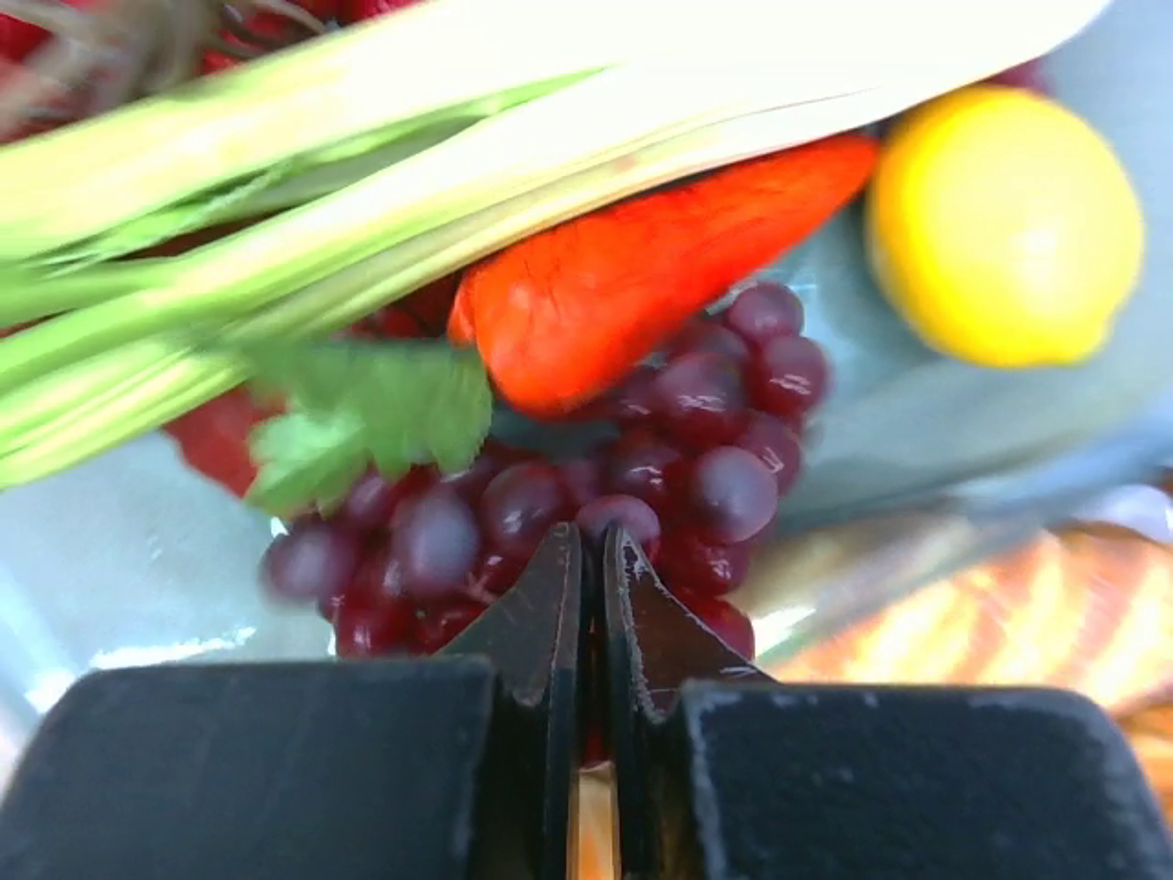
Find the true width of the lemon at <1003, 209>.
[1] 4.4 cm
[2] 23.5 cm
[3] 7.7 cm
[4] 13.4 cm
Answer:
3
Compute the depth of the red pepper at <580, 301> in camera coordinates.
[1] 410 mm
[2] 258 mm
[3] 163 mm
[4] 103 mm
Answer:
3
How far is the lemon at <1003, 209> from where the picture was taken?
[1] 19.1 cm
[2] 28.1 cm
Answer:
1
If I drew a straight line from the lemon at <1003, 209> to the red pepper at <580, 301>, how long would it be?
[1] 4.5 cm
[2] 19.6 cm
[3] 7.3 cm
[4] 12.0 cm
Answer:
4
